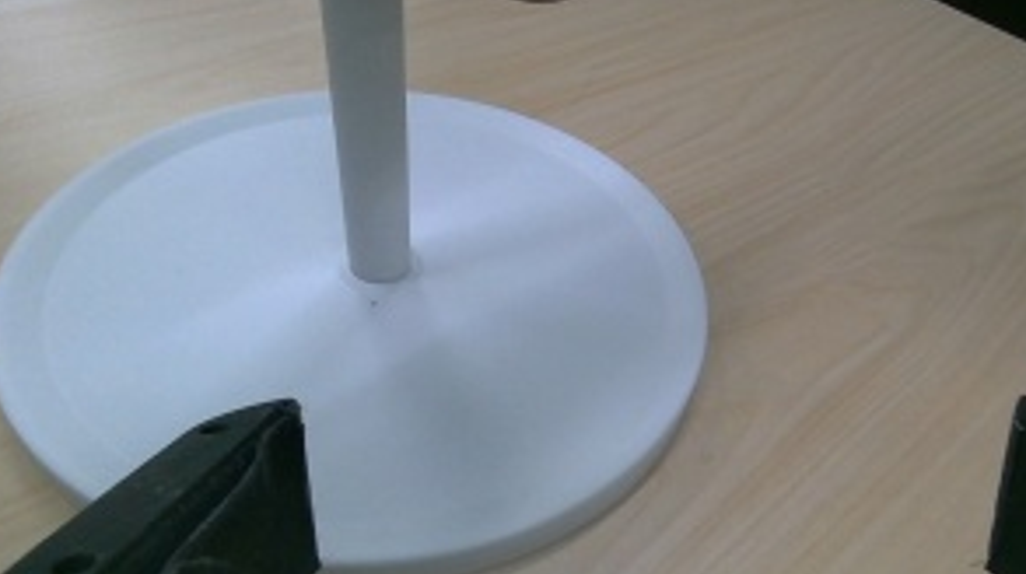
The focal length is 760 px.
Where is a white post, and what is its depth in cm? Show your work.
Pixel: (383, 127)
Edge pixels: (335, 123), (405, 120)
Span in pixels = sqrt((405 - 335)^2 + (123 - 120)^2) = 70 px
Physical span: about 1.7 cm
Depth = focal length * physical span / span in pixels = 760 * 1.7 / 70 = 18.5 cm
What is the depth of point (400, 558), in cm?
17.5
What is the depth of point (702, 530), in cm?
20.4
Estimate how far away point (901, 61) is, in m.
0.43
